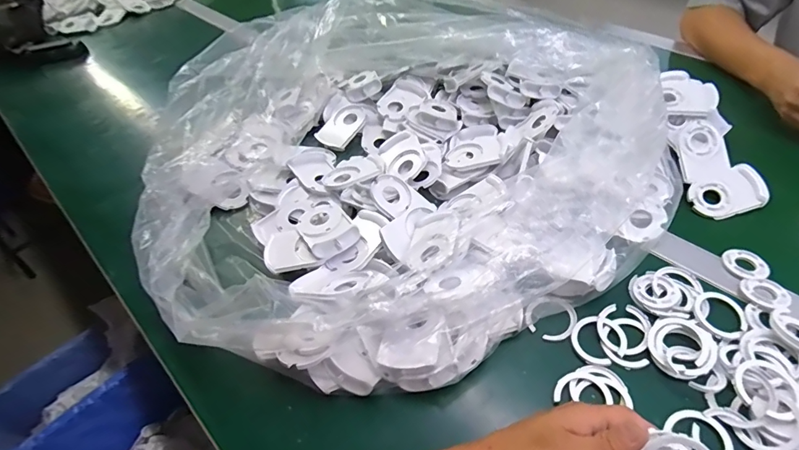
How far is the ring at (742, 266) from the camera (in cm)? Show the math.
Edge pixels: (723, 264), (767, 264)
True size ≈ 4.8 cm
Apparent size = 767 - 723 = 44 px
Focal length ≈ 420 px
Distance = focal length × true size / apparent size = 420 × 4.8 / 44 = 45.8 cm
